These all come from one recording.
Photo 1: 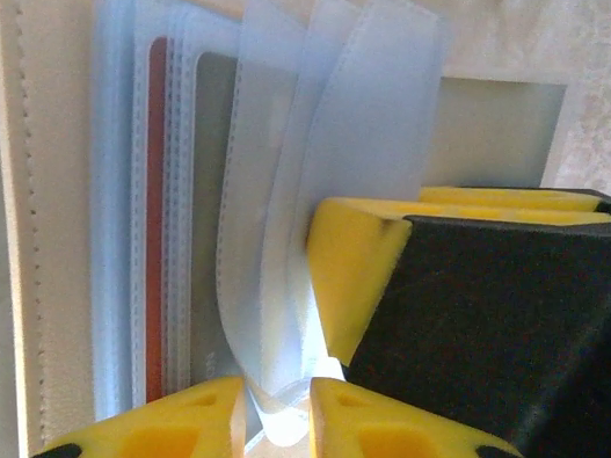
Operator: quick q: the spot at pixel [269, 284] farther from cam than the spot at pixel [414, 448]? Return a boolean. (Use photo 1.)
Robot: true
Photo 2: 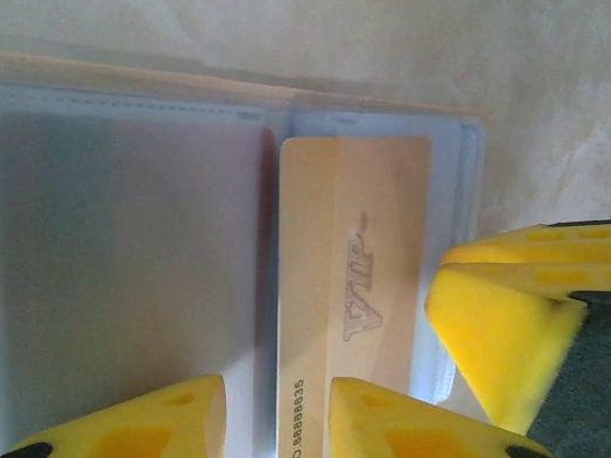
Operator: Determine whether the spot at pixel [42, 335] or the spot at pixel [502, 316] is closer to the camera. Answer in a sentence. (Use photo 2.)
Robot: I'd say the spot at pixel [42, 335].
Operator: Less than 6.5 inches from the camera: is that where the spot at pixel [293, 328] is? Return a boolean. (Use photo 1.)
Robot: true
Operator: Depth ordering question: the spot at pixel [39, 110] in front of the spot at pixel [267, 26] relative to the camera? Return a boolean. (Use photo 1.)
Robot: true
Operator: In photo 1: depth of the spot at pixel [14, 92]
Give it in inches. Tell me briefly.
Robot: Close to 2.8 inches.
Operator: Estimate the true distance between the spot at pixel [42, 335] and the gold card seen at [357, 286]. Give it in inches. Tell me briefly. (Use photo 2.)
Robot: Around 2.9 inches.
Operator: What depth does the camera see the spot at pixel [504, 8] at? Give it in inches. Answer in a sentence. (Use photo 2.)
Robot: It's roughly 6.4 inches from the lens.
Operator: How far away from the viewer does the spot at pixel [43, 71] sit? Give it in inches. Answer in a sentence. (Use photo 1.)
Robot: That's 2.9 inches.
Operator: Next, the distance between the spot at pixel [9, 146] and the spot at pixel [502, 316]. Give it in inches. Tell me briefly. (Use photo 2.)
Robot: About 3.7 inches.
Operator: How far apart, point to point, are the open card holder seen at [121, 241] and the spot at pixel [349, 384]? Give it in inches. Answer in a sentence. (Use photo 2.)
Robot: The distance is about 1.9 inches.
